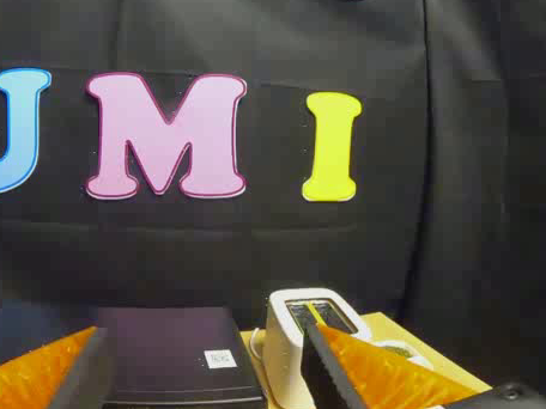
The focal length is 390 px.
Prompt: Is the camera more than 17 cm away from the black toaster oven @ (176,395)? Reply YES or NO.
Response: YES

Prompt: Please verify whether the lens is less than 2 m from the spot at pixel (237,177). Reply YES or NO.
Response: YES

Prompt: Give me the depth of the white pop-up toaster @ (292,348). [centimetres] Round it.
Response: 50 cm

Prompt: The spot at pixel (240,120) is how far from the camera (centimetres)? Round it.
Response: 88 cm

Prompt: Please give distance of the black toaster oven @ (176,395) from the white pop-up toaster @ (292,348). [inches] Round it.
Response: 9 in

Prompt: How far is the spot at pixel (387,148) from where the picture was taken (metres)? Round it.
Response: 1.05 m

